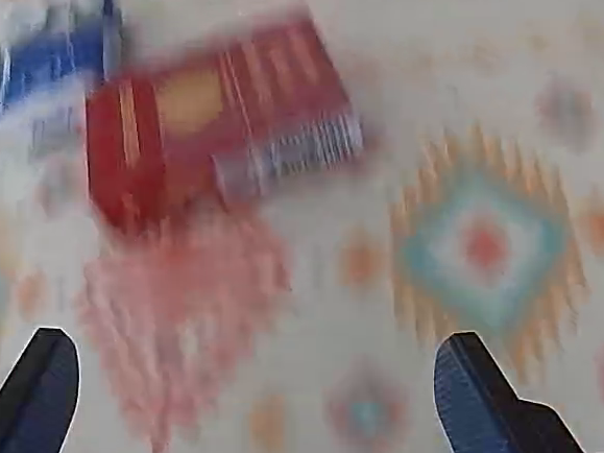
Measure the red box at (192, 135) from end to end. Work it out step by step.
Real size ≈ 8.4 cm
Edge pixels: (89, 172), (341, 82)
Size in pixels = √((341 − 89)² + (172 − 82)²) = 268 px
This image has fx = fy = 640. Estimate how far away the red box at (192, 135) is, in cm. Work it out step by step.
Distance from the camera = focal length × real size ÷ size in pixels = 640 × 8.4 ÷ 268 = 20.1 cm
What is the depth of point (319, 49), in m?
0.205
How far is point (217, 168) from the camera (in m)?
0.189
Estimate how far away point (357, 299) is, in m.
0.175
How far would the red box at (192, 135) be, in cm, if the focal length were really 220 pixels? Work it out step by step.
Distance from the camera = focal length × real size ÷ size in pixels = 220 × 8.4 ÷ 268 = 6.9 cm
